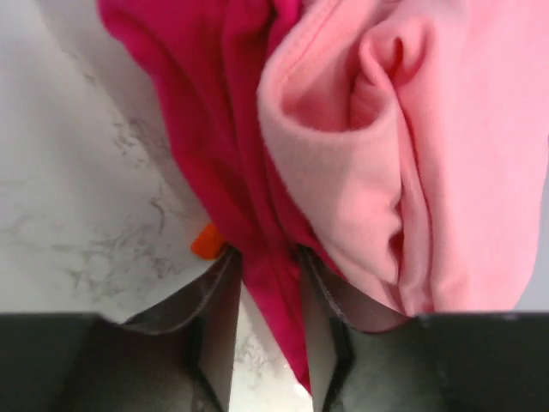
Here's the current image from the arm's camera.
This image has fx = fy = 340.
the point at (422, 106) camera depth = 8.6 centimetres.
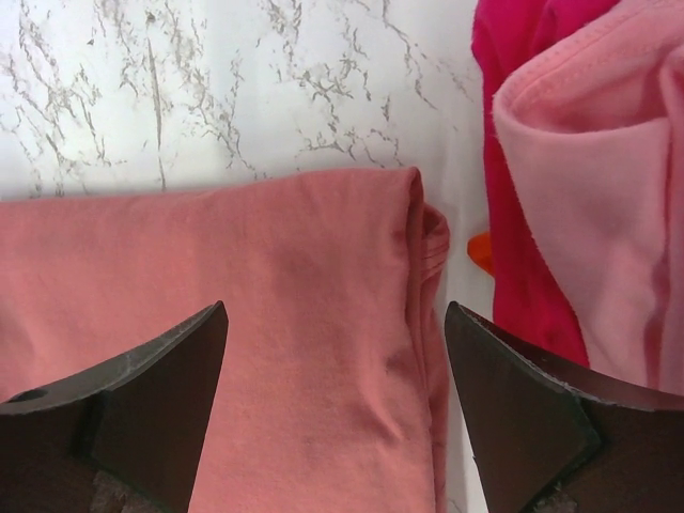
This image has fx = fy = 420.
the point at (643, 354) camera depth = 11.2 centimetres.
